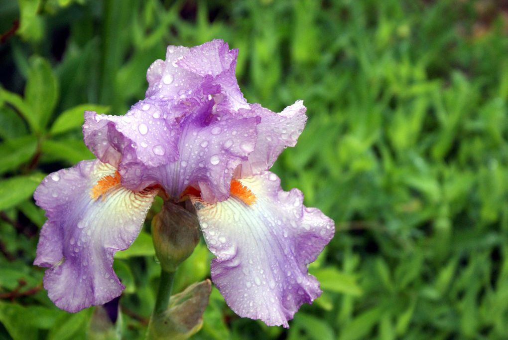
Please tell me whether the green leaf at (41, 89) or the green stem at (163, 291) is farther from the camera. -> The green leaf.
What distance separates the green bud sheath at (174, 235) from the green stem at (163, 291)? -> ~3.5 centimeters.
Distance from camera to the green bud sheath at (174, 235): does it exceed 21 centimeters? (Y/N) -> Y.
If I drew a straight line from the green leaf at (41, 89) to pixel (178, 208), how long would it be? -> ~14.9 centimeters.
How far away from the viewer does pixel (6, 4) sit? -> ~57.8 centimeters.
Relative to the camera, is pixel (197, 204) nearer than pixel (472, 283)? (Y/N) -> Y.
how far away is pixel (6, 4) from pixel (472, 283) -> ~37.3 centimeters.
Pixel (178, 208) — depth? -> ~35.5 centimeters.
